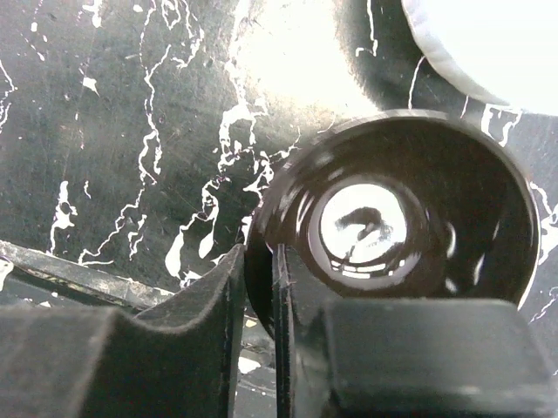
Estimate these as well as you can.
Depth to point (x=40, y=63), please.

I'd say 16.5 centimetres.

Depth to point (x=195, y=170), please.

I'd say 17.9 centimetres.

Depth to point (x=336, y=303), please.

I'd say 3.4 centimetres.

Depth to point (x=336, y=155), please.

I'd say 15.5 centimetres.

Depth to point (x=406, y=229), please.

I'd say 17.4 centimetres.

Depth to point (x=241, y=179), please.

I'd say 18.1 centimetres.

